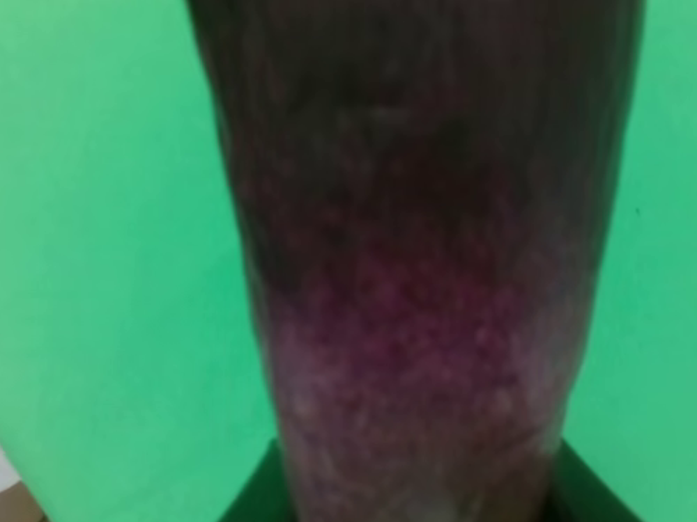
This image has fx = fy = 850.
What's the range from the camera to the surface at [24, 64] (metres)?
0.279 meters.
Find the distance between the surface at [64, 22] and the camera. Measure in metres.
0.276 meters.
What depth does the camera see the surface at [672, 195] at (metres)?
0.299 meters.
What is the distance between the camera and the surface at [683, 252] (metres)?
0.305 meters.
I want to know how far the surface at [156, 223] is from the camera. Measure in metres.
0.295 meters.
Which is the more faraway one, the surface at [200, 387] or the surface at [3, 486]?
The surface at [3, 486].
